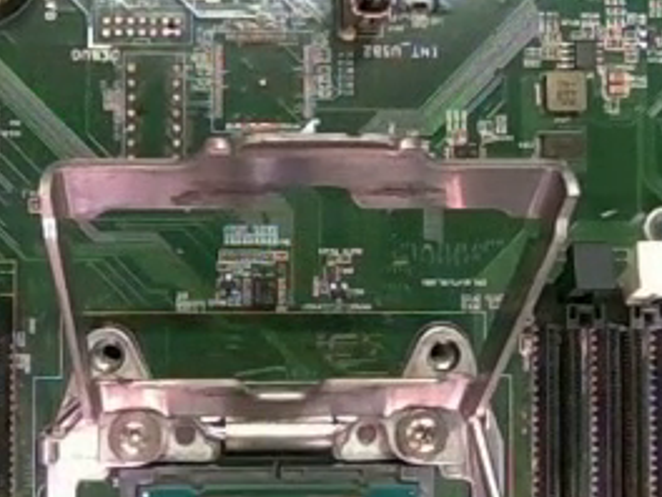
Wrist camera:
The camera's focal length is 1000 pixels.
Operator: What's the depth of point <404, 33> in this frame? Use a full sentence.
Robot: From the viewpoint of this photo, point <404, 33> is 17.1 centimetres away.
Operator: What distance separates point <104, 244> from the camera? Use a full sentence.
Robot: Point <104, 244> appears at a camera distance of 16.4 centimetres.
Operator: So how far away from us is point <415, 390> in this picture? Use a full sentence.
Robot: The camera sees point <415, 390> at a depth of 16.8 centimetres.
Operator: For the log: distance between point <56, 355> and point <104, 244>? Use a full sentence.
Robot: Going straight from point <56, 355> to point <104, 244> covers 2.0 centimetres.
Operator: Distance, point <174, 76> to point <415, 390>? Use a full sentence.
Robot: The Euclidean distance from point <174, 76> to point <415, 390> measures 6.6 centimetres.
Operator: What distance is point <527, 463> from the camera at? Use a full sentence.
Robot: Judging by eye, point <527, 463> is 17.2 centimetres from the camera.
Operator: How far back from the lens is point <56, 355>? Use a full sentence.
Robot: Seen from the camera, point <56, 355> lies at a depth of 16.3 centimetres.
